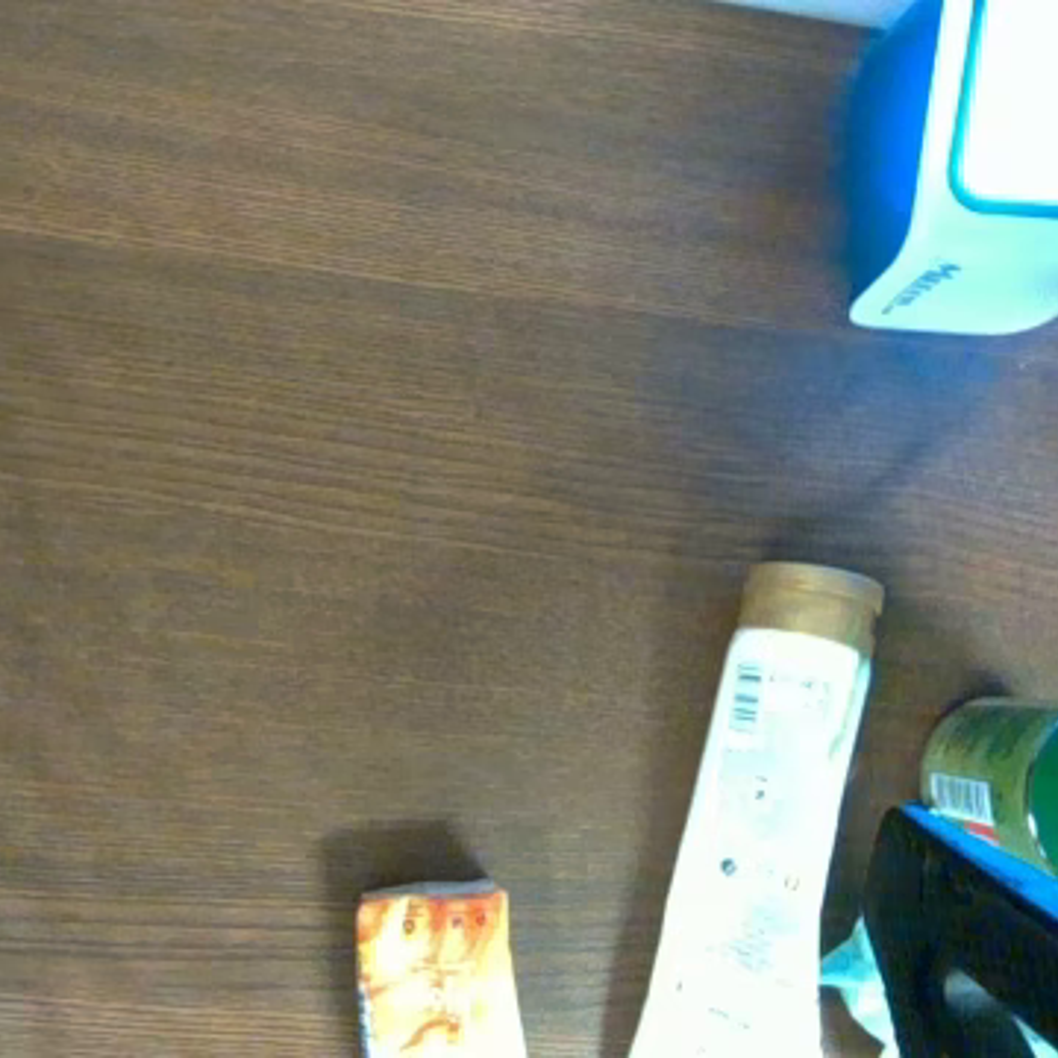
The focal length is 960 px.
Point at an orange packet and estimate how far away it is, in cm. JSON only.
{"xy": [430, 927], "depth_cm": 32.9}
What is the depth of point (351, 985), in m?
0.351
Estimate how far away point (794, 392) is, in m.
0.402
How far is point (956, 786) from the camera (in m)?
0.354
